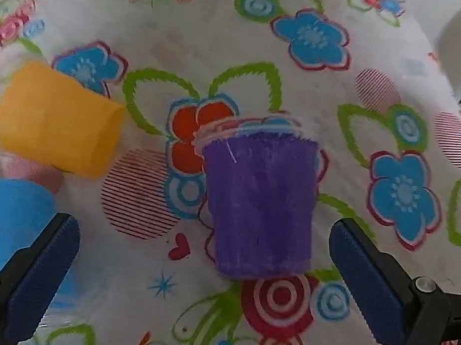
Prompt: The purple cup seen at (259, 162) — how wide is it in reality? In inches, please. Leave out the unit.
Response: 2.3

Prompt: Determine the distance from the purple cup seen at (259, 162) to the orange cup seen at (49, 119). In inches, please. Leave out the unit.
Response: 4.8

